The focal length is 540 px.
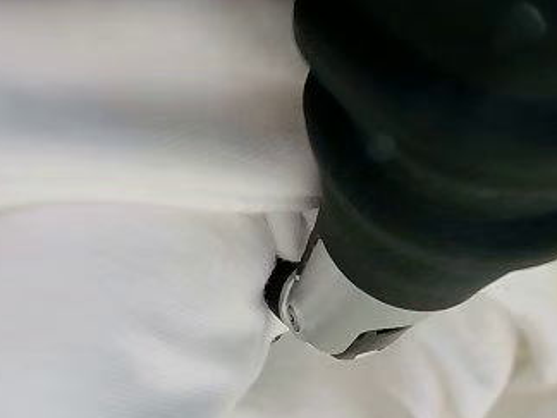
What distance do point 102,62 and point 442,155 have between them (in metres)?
0.052

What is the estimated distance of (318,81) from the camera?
0.239ft

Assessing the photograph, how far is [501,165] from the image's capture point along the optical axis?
0.186 feet

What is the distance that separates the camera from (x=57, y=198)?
0.089 meters

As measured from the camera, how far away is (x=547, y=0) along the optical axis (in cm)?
4.8

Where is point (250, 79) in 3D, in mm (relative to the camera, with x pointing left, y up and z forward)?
(5, 18, 79)

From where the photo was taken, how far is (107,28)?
7.9 cm

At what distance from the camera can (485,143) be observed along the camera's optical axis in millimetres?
55

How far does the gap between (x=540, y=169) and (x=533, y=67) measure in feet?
0.035

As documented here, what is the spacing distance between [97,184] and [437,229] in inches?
2.08

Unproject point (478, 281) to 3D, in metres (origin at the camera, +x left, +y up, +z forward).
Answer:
(-0.027, -0.010, 0.077)

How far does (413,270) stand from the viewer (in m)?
0.075

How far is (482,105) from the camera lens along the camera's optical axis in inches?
2.14

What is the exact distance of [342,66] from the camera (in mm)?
60

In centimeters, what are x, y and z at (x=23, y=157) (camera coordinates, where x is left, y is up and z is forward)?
(4.2, 0.9, 8.5)

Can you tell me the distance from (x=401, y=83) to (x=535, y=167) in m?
0.015
